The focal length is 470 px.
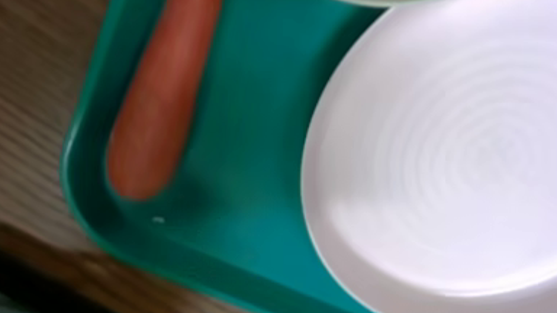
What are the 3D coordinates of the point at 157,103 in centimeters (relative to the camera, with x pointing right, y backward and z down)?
(-5.0, -19.4, -2.2)

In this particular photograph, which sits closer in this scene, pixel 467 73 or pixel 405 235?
pixel 467 73

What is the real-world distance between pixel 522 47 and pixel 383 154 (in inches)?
2.87

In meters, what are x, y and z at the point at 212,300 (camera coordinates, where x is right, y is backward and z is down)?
(-0.038, -0.263, 0.082)

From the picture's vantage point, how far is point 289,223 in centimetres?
24.1

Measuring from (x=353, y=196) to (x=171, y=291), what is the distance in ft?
0.380

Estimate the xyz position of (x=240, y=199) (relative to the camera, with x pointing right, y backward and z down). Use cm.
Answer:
(-1.9, -23.5, 2.2)

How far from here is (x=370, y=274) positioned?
24.1 cm

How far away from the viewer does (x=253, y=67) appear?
0.689ft

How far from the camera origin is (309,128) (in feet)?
0.655

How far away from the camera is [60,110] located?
0.718 feet

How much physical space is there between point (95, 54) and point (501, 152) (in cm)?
18.6

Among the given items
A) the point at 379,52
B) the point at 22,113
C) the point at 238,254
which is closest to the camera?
the point at 379,52

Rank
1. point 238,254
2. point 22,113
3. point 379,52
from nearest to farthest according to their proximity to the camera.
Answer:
point 379,52
point 22,113
point 238,254

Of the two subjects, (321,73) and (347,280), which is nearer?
(321,73)

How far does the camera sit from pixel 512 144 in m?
0.222

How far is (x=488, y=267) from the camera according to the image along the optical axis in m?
0.248

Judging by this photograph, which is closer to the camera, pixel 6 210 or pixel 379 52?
pixel 379 52

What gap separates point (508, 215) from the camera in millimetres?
236

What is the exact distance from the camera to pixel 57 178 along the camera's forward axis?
23.2cm

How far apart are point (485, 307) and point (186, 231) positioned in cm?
16.4

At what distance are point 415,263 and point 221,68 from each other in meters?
0.140

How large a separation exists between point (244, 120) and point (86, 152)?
0.074 meters
